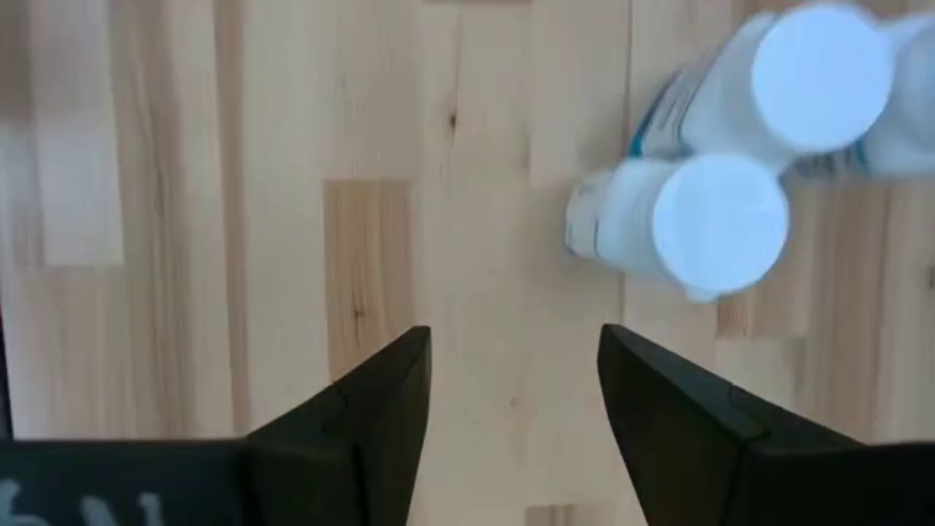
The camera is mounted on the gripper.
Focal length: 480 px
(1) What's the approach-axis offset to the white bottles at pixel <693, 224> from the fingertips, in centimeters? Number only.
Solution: 2.5
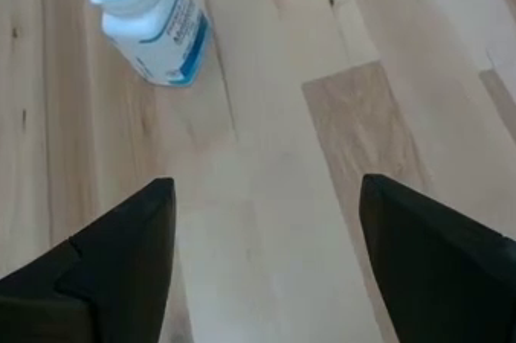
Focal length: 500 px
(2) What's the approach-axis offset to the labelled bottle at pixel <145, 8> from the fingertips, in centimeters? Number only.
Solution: 15.8
